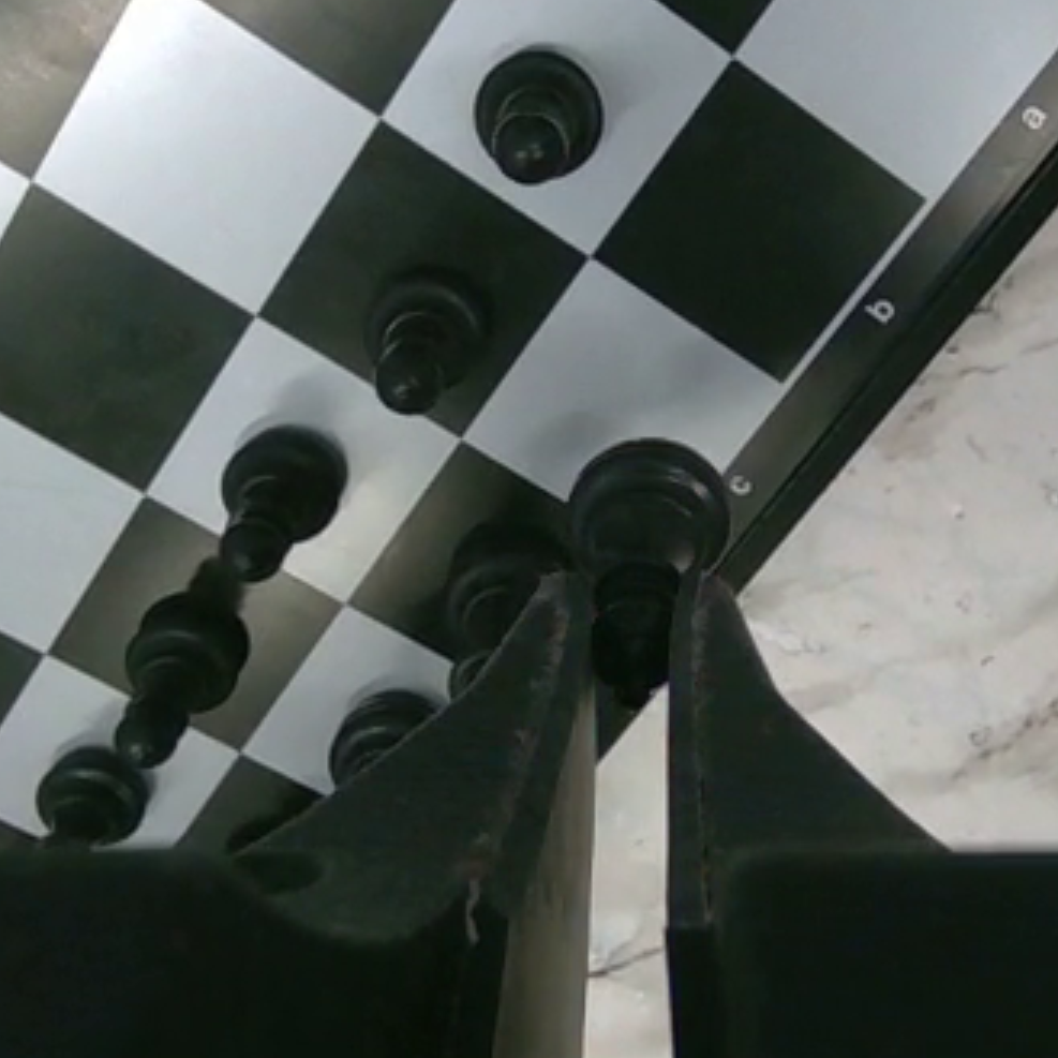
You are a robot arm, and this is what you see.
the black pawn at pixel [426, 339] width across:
0.6 inches
